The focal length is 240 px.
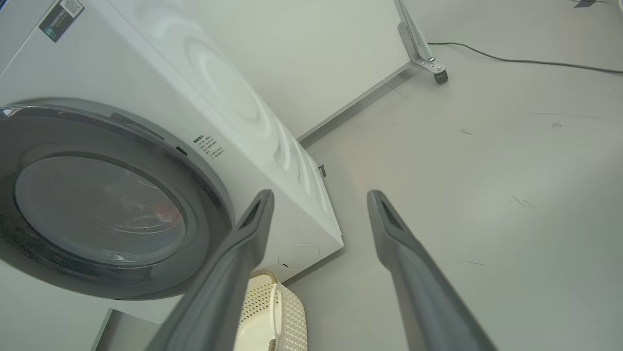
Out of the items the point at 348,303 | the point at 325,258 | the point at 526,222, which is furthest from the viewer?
the point at 325,258

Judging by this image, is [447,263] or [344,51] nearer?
[447,263]

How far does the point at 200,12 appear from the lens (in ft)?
2.491

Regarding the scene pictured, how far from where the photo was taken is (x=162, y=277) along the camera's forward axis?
0.530m

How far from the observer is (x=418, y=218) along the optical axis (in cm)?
56.1

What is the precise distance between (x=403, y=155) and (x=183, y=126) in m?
0.600

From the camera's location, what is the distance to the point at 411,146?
0.725 meters

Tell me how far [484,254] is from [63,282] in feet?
2.718

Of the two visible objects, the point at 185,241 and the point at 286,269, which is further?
the point at 286,269

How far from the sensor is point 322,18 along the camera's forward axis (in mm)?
809

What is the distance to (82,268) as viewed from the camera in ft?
1.665

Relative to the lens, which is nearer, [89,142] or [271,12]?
[89,142]

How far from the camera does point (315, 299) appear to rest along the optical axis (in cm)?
58.6

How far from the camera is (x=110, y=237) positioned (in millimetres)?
547

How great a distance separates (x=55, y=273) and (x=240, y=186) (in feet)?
1.410

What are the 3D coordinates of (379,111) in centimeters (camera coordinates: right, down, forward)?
(28.0, -33.2, 95.7)

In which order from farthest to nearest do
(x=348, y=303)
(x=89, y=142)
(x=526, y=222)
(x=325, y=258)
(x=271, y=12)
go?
1. (x=271, y=12)
2. (x=325, y=258)
3. (x=348, y=303)
4. (x=526, y=222)
5. (x=89, y=142)

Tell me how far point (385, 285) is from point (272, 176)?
1.073 feet

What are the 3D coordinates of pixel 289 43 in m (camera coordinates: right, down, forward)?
(-0.071, -0.530, 0.836)

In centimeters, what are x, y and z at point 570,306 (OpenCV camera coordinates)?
(37.6, 16.2, 31.9)

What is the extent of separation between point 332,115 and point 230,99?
59.0 centimetres

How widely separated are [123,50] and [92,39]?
3.7 cm

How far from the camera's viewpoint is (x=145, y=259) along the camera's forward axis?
53.3cm
